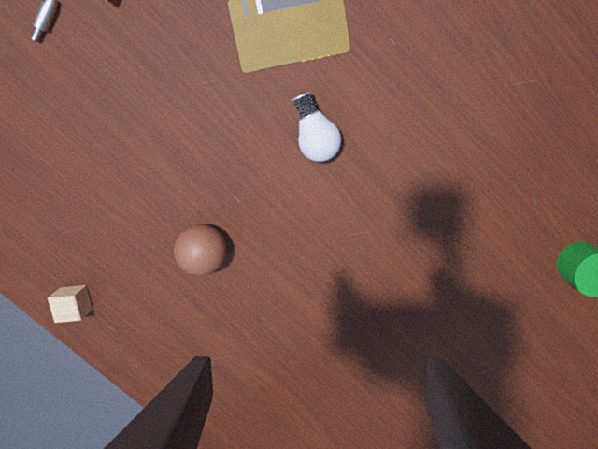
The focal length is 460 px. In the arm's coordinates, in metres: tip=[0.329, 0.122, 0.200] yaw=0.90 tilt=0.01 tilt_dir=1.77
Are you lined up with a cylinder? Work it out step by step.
Cylinder: pixel (580, 267)
Where the gripper would land: (316, 189)
Gap right in the picture ≈ 0.212 m
Gap up in the picture ≈ -0.058 m
Picture right, in the arm's axes = (cos(yaw), sin(yaw)) = (cos(0.90), sin(0.90)) = (0.622, 0.783)
Picture up, in the arm's axes = (-sin(yaw), cos(yaw)) = (-0.783, 0.622)
Move = gap right * picture right + gap up * picture up = 0.212 * (0.622, 0.783) + (-0.058) * (-0.783, 0.622) = (0.177, 0.130) m
New position = tip + move = (0.329, 0.122) + (0.177, 0.130) = (0.506, 0.252) m
Distance to move = sqrt(0.177^2 + 0.130^2) = 0.220 m
Lined up (within 0.02 m)? 0.220 >= 0.02, so no
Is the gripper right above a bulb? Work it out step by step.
Bulb: pixel (316, 131)
Where the gripper would land: (316, 189)
Gap right in the picture ≈ 0.000 m
Gap up in the picture ≈ 0.051 m
Picture right, in the arm's axes = (cos(yaw), sin(yaw)) = (cos(0.90), sin(0.90)) = (0.622, 0.783)
Picture up, in the arm's axes = (-sin(yaw), cos(yaw)) = (-0.783, 0.622)
Move = gap right * picture right + gap up * picture up = 0.000 * (0.622, 0.783) + 0.051 * (-0.783, 0.622) = (-0.040, 0.032) m
New position = tip + move = (0.329, 0.122) + (-0.040, 0.032) = (0.289, 0.154) m
Distance to move = sqrt((-0.040)^2 + 0.032^2) = 0.051 m
Lined up (within 0.02 m)? 0.051 >= 0.02, so no
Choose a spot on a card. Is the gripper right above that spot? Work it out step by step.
Card: pixel (287, 31)
Where the gripper would land: (316, 189)
Gap right in the picture ≈ -0.022 m
Gap up in the picture ≈ 0.124 m
Picture right, in the arm's axes = (cos(yaw), sin(yaw)) = (cos(0.90), sin(0.90)) = (0.622, 0.783)
Picture up, in the arm's axes = (-sin(yaw), cos(yaw)) = (-0.783, 0.622)
Move = gap right * picture right + gap up * picture up = -0.022 * (0.622, 0.783) + 0.124 * (-0.783, 0.622) = (-0.111, 0.060) m
New position = tip + move = (0.329, 0.122) + (-0.111, 0.060) = (0.218, 0.182) m
Distance to move = sqrt((-0.111)^2 + 0.060^2) = 0.126 m
Lined up (within 0.02 m)? 0.126 >= 0.02, so no
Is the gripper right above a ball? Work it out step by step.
Ball: pixel (200, 250)
Where the gripper would land: (316, 189)
Gap right in the picture ≈ -0.092 m
Gap up in the picture ≈ -0.040 m
Picture right, in the arm's axes = (cos(yaw), sin(yaw)) = (cos(0.90), sin(0.90)) = (0.622, 0.783)
Picture up, in the arm's axes = (-sin(yaw), cos(yaw)) = (-0.783, 0.622)
Move = gap right * picture right + gap up * picture up = -0.092 * (0.622, 0.783) + (-0.040) * (-0.783, 0.622) = (-0.026, -0.097) m
New position = tip + move = (0.329, 0.122) + (-0.026, -0.097) = (0.303, 0.025) m
Distance to move = sqrt((-0.026)^2 + (-0.097)^2) = 0.100 m
Lined up (within 0.02 m)? 0.100 >= 0.02, so no
